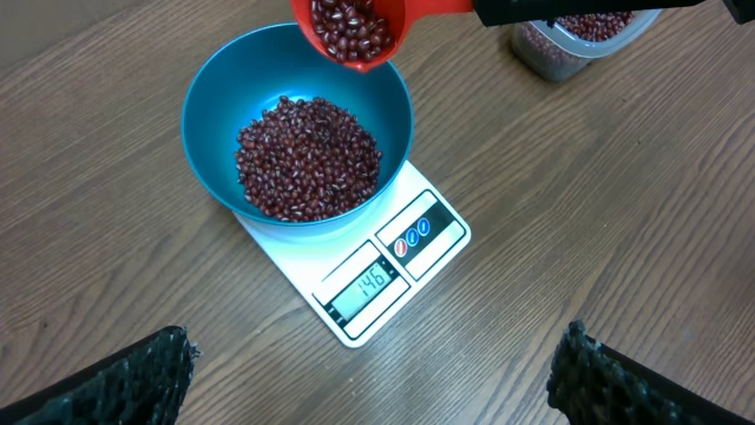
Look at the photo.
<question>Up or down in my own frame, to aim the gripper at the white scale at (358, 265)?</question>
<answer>down</answer>
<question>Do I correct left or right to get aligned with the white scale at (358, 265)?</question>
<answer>left</answer>
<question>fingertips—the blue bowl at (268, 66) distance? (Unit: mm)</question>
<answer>293 millimetres</answer>
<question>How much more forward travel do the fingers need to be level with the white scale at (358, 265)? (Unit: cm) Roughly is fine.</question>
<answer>20 centimetres</answer>
